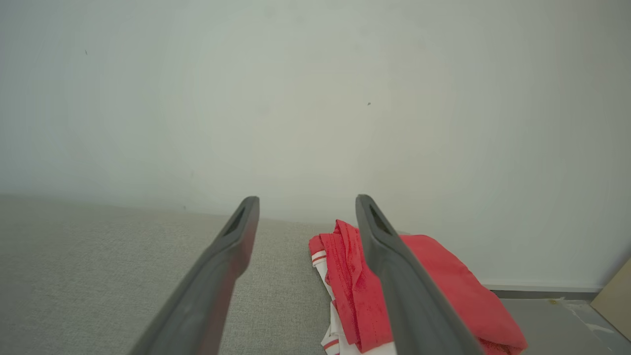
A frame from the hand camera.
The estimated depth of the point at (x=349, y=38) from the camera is 0.450m.
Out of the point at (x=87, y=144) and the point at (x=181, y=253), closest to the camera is the point at (x=181, y=253).
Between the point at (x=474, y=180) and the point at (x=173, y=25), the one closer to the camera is the point at (x=173, y=25).
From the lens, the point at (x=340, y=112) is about 0.505m away.
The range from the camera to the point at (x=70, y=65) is 0.455m.
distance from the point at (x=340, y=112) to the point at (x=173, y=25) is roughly 0.350m
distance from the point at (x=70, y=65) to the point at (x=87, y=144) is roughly 0.159m
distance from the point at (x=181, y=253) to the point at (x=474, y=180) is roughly 0.633m
